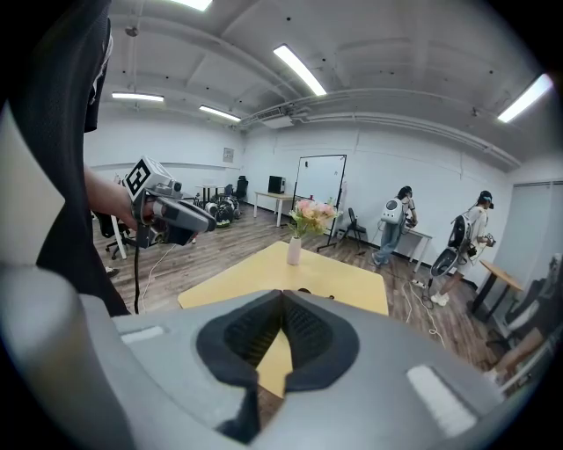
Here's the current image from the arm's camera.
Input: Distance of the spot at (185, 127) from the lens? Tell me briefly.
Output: About 3.16 m.
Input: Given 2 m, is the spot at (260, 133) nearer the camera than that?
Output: no
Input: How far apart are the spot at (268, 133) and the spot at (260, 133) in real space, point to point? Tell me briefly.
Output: Best guess: 0.45 m.
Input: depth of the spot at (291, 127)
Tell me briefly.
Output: 3.75 m.
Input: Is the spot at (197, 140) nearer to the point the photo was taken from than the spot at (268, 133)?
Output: yes
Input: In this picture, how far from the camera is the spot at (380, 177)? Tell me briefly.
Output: Somewhere near 2.52 m.
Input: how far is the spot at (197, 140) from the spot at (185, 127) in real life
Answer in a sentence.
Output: My estimate is 0.60 m.
